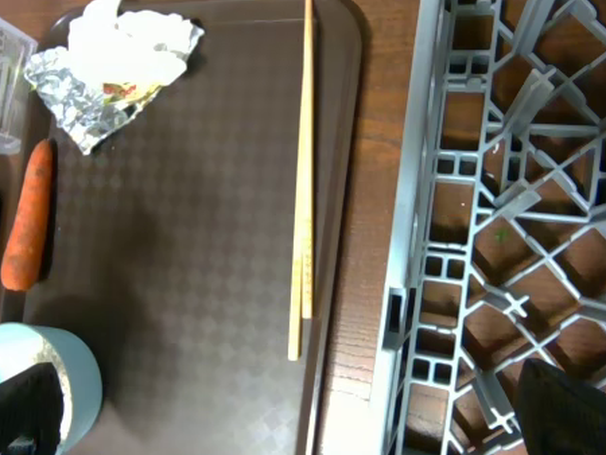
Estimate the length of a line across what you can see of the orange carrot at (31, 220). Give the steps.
Actual span ≈ 13.1 cm
Edges: (15, 290), (50, 146)
Span in the image = √((50 − 15)² + (290 − 146)²) = 148 px
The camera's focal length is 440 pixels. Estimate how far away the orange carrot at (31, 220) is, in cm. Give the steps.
Depth = focal length × actual span / span in the image = 440 × 13.1 / 148 = 38.9 cm
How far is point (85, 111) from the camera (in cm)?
37.1
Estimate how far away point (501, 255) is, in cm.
28.5
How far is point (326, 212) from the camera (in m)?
0.318
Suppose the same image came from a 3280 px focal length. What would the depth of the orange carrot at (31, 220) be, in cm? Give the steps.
Depth = focal length × actual span / span in the image = 3280 × 13.1 / 148 = 290.3 cm
